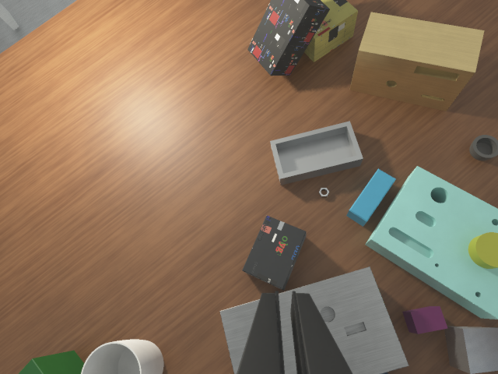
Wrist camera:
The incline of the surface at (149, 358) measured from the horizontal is 88°.
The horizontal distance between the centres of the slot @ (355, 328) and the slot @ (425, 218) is 6.4 inches.
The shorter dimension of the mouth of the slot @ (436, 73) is 0.6 inches.
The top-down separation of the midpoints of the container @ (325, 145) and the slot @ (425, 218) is 6.7 inches.
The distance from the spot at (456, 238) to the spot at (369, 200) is 4.3 inches.
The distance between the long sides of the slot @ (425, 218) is 0.5 inches.
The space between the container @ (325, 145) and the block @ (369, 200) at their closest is 1.0 inches.
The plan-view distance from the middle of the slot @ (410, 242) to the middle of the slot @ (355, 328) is 5.0 inches.
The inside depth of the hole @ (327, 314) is 0.4 inches.
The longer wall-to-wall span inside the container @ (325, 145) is 4.2 inches.
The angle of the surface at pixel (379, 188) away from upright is 90°.
